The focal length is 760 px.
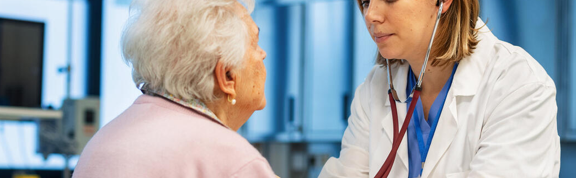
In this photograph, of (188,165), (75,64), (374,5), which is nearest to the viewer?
(188,165)

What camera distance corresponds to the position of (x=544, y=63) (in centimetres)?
435

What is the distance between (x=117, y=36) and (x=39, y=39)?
1.78m

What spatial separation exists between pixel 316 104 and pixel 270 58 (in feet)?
1.73

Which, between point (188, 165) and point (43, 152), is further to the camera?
point (43, 152)

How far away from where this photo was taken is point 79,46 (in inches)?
207

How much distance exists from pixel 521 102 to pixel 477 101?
116mm

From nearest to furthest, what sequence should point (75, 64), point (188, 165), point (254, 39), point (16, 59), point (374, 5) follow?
point (188, 165) → point (254, 39) → point (374, 5) → point (16, 59) → point (75, 64)

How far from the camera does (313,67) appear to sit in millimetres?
5131

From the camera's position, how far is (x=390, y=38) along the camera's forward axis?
1.50 m

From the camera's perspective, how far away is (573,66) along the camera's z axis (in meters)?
4.30

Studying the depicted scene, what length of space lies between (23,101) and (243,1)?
106 inches

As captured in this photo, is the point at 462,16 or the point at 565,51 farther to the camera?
the point at 565,51

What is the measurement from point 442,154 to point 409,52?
0.21m

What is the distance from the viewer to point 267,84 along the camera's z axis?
17.8 ft

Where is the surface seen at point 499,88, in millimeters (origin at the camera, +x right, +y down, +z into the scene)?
(393, -1, 1458)

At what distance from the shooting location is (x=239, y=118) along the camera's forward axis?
4.24ft

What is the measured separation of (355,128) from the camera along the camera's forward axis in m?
1.74

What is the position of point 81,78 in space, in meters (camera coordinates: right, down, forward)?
(-1.45, -0.07, 5.27)

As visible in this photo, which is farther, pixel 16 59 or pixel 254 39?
pixel 16 59

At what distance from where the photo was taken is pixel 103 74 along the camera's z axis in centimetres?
539

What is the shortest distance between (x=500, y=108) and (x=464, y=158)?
131 millimetres

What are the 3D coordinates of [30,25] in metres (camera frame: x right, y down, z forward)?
(-1.28, -0.32, 3.73)
